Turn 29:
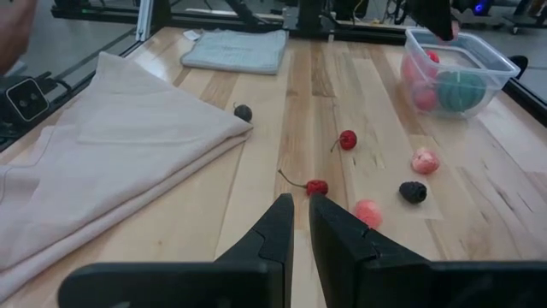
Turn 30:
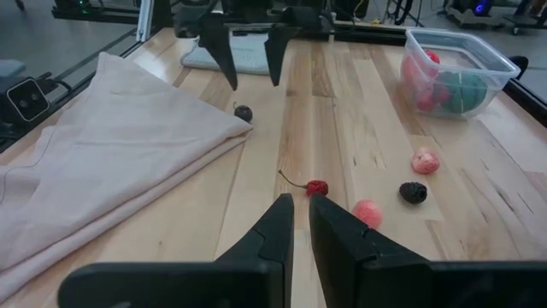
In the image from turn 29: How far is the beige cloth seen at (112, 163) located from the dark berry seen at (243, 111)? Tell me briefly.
Estimated: 6.7 inches.
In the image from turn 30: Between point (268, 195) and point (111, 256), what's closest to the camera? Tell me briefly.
The closer one is point (111, 256).
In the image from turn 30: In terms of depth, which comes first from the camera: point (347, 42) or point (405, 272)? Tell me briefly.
Point (405, 272) is nearer the lens.
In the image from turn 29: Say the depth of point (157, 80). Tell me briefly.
About 17.4 inches from the camera.
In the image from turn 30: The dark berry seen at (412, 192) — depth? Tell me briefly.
I'd estimate 11.1 inches.
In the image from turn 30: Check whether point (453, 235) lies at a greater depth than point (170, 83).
no
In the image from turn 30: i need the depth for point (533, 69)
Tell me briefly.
Depth: 114.4 inches.
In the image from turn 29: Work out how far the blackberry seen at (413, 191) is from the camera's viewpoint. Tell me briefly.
I'd estimate 11.1 inches.
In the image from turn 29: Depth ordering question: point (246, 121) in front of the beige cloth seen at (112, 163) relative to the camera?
no
